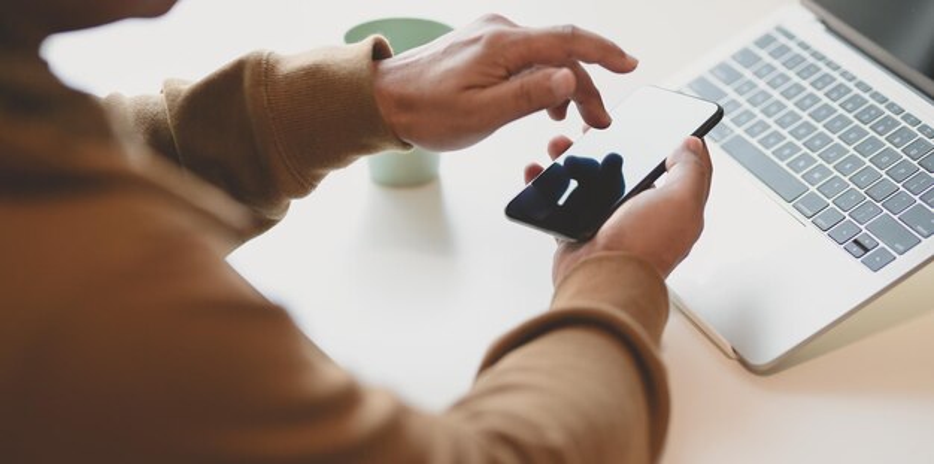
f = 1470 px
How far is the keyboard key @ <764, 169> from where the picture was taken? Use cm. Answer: 116.1 cm
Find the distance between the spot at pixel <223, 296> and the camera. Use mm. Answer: 774 mm
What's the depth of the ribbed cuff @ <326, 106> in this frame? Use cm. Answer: 108.5 cm
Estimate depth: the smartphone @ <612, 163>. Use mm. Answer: 1111 mm
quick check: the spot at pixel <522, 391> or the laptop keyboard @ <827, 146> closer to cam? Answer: the spot at pixel <522, 391>
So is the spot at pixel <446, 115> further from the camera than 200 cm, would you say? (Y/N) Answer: N
